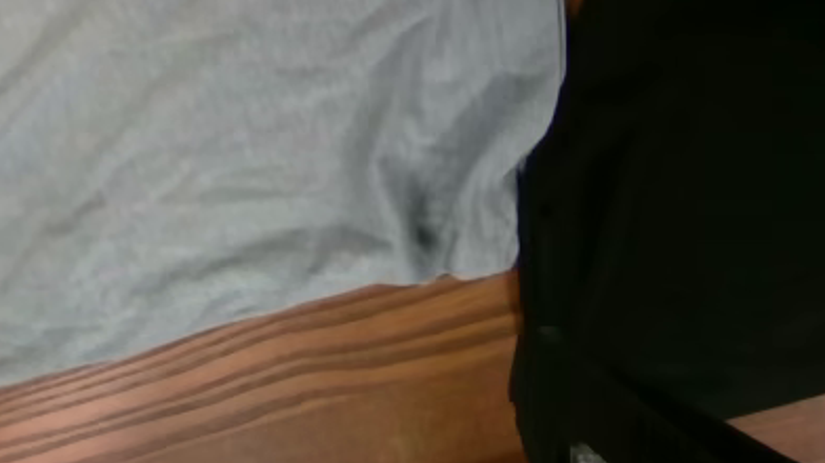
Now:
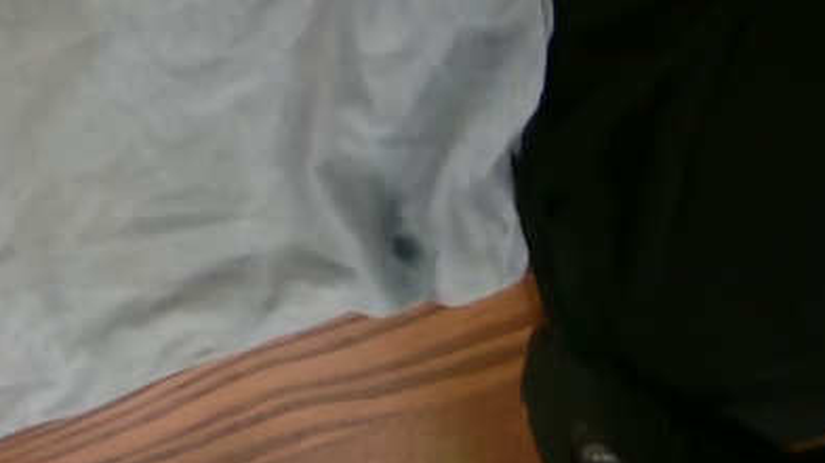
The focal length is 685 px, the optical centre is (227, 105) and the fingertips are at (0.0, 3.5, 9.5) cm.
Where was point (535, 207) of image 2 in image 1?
[531, 210]
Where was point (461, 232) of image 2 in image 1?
[478, 223]
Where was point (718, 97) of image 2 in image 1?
[667, 145]
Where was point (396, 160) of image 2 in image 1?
[432, 165]
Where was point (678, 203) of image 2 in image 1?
[630, 220]
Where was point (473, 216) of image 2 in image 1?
[486, 212]
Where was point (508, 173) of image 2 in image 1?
[514, 184]
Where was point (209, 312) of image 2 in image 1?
[260, 273]
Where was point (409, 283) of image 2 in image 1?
[424, 264]
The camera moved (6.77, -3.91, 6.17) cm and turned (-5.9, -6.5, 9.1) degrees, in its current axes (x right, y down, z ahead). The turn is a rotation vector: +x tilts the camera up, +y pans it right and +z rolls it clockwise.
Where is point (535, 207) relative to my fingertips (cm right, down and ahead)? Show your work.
In image 1: (531, 210)
Lens distortion: small
Without the rotation = (531, 210) rotated by (5.9, 6.5, -9.1) degrees = (635, 85)
Parallax in y = 85 − 207 = -122 px
Pixels from centre = 85 − 105 = -20 px
Depth = (focal length × move down − pixels from centre × move ahead) / parallax = (685 × (-3.91) − (-20) × 6.17) / (-122) = (-2678.35 − (-123.4)) / (-122) = -2554.95 / (-122) = 20.9 cm
Right of the camera = (x − centre x) × depth / focal length = (535 − 227) × 20.9 / 685 = 9.4 cm
Down from the camera = (y − centre y) × depth / focal length = (207 − 105) × 20.9 / 685 = 3.1 cm
Offset = (right, down, depth) − fingertips = (9.4, 3.1, 20.9) − (0.0, 3.5, 9.5) = (9.4, -0.4, 11.4) cm
Would the fingertips close on that exact spot? no
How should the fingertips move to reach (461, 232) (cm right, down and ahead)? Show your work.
In image 1: (478, 223)
Lens distortion: small
Without the rotation = (478, 223) rotated by (5.9, 6.5, -9.1) degrees = (578, 107)
Parallax in y = 107 − 232 = -125 px
Pixels from centre = 107 − 105 = 2 px
Depth = (focal length × move down − pixels from centre × move ahead) / parallax = (685 × (-3.91) − 2 × 6.17) / (-125) = (-2678.35 − 12.34) / (-125) = -2690.69 / (-125) = 21.5 cm
Right of the camera = (x − centre x) × depth / focal length = (461 − 227) × 21.5 / 685 = 7.3 cm
Down from the camera = (y − centre y) × depth / focal length = (232 − 105) × 21.5 / 685 = 4.0 cm
Offset = (right, down, depth) − fingertips = (7.3, 4.0, 21.5) − (0.0, 3.5, 9.5) = (7.3, 0.5, 12.0) cm
Would the fingertips close on that exact spot? no
